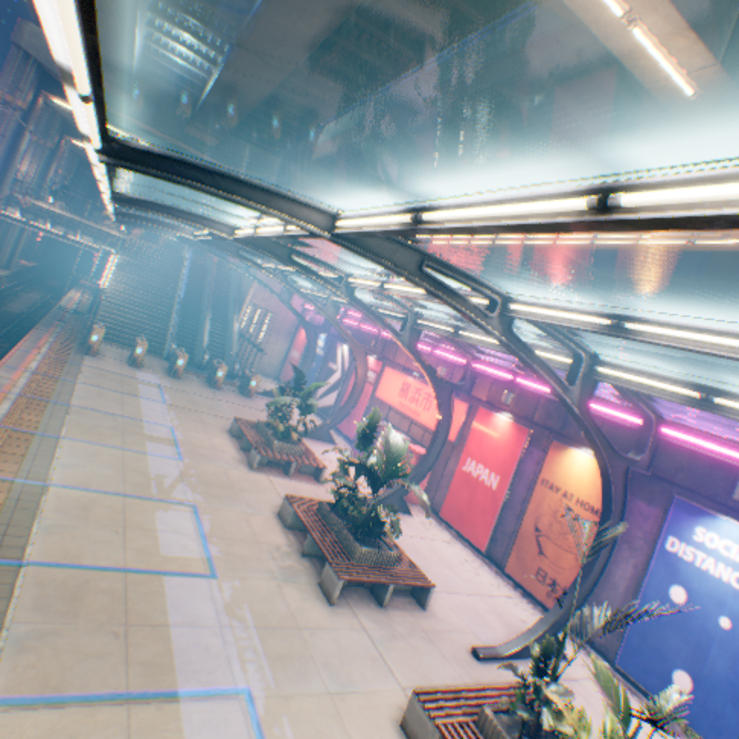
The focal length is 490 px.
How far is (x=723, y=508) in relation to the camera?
11115 millimetres

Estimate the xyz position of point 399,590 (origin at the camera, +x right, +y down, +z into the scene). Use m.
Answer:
(0.77, 5.30, 12.31)

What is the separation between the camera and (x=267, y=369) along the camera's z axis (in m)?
37.3

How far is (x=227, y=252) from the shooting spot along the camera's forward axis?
2008 cm

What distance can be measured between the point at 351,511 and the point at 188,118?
3035cm

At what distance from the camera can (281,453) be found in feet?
57.4

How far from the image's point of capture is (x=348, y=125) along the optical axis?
28.3 m

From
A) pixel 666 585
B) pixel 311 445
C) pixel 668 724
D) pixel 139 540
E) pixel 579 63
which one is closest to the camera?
pixel 668 724

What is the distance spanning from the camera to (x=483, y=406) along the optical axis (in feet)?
60.3

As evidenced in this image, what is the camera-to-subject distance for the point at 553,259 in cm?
5786

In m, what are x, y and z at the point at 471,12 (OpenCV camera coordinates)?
(2.96, -10.35, 13.21)

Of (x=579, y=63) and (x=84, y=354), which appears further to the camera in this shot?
(x=84, y=354)

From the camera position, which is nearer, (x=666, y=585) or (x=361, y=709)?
(x=361, y=709)

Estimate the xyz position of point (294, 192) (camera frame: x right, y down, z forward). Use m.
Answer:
(-5.44, -13.08, 35.04)

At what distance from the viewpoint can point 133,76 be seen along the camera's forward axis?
81.6 feet

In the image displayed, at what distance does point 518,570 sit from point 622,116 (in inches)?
593

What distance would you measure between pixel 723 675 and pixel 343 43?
68.9 ft

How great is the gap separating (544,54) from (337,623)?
1663 centimetres

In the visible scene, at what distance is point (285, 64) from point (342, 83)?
4.01 meters

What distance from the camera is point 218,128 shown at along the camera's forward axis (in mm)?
28112

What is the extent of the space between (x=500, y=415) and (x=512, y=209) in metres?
14.3

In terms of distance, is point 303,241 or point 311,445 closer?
point 311,445

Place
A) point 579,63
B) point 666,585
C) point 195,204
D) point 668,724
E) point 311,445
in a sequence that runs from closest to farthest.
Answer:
point 668,724, point 666,585, point 579,63, point 311,445, point 195,204
